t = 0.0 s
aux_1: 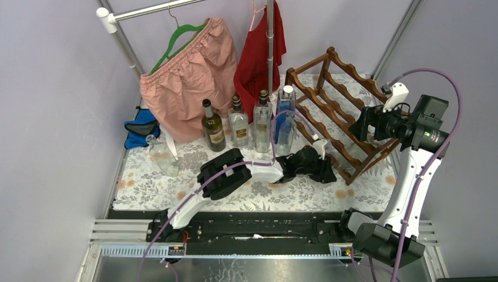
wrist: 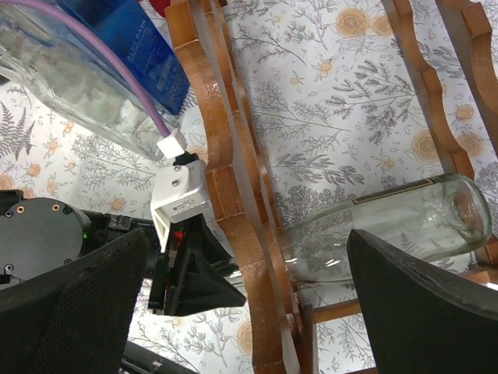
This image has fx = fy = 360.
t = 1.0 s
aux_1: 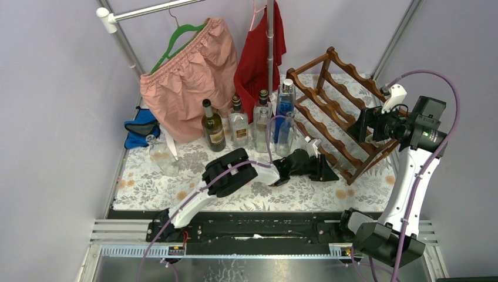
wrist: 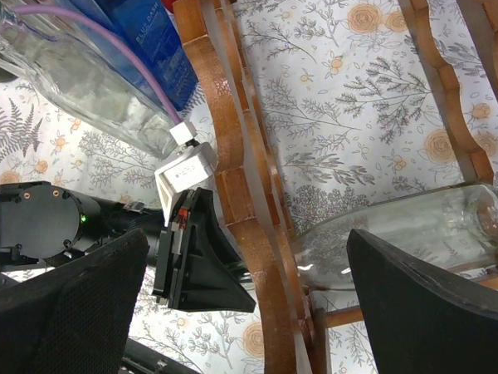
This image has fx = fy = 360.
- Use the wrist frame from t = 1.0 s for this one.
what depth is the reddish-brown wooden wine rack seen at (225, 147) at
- 0.188 meters
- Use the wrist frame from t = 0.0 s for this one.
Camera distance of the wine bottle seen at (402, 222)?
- 0.348 meters
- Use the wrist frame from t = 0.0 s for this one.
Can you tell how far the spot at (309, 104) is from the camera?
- 0.450 meters
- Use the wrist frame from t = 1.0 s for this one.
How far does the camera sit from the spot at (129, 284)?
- 0.126 meters
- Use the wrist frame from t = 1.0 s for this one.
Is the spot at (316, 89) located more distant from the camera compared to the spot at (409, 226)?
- yes
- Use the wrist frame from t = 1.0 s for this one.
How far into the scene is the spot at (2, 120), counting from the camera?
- 0.525 meters
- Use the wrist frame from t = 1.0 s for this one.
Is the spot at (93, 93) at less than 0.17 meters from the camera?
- no
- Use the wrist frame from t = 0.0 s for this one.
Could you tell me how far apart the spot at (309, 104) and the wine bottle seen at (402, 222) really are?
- 0.186 meters
